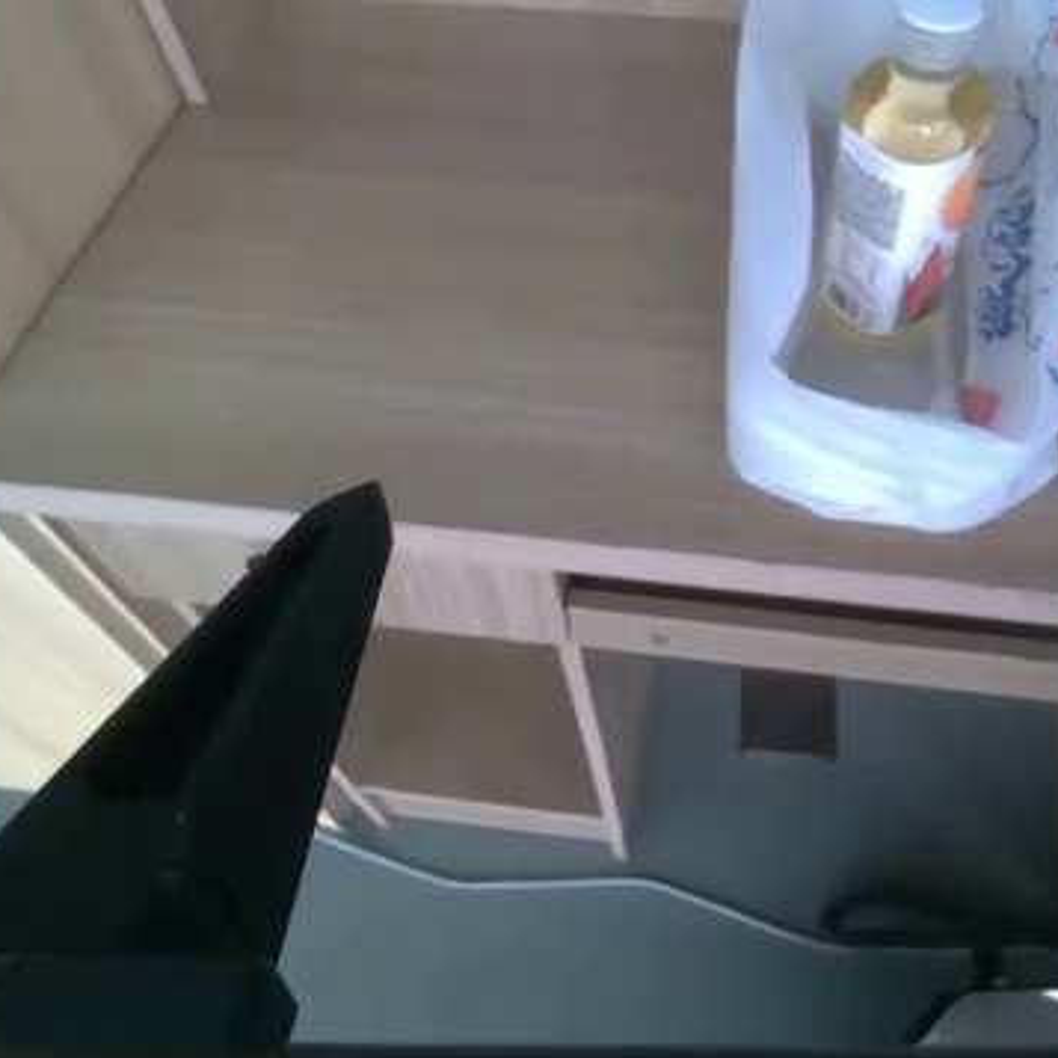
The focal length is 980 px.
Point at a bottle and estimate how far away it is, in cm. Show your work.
Pixel: (917, 128)
Opposite edges: (837, 158), (977, 186)
Apparent size = √((977 − 837)² + (186 − 158)²) = 143 px
True size ≈ 6.7 cm
Depth = focal length × true size / apparent size = 980 × 6.7 / 143 = 45.9 cm
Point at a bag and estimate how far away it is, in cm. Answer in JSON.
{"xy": [937, 469], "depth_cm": 40.2}
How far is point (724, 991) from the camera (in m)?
1.014
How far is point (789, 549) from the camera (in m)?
0.466
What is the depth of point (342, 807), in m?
1.077
